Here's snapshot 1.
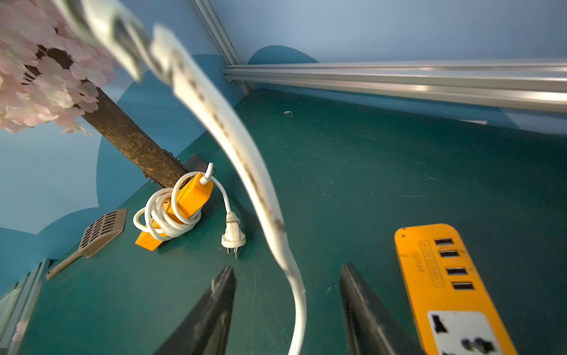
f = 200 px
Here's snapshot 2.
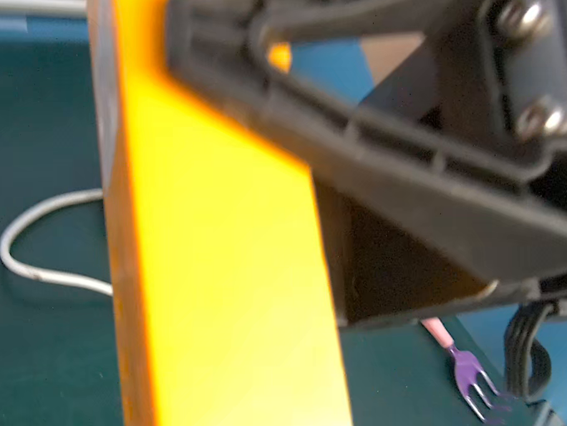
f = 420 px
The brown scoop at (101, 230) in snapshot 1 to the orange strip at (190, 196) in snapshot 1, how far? About 339 mm, straight-line.
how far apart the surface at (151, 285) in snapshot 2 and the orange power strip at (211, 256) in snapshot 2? That's roughly 11 mm.
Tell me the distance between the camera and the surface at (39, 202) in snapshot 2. That's 361 mm.
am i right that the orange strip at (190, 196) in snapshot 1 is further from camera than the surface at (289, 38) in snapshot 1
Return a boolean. False
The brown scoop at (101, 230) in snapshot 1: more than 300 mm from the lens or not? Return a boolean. True
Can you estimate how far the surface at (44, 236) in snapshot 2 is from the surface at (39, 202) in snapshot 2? That's roughly 32 mm.
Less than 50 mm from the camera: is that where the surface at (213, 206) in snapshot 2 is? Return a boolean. False
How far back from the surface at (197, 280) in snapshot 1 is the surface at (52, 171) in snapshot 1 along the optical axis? 213 mm more distance.
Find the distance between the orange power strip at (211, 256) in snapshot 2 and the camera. 68 mm, roughly.
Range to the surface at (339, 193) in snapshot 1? It's about 286 mm away.
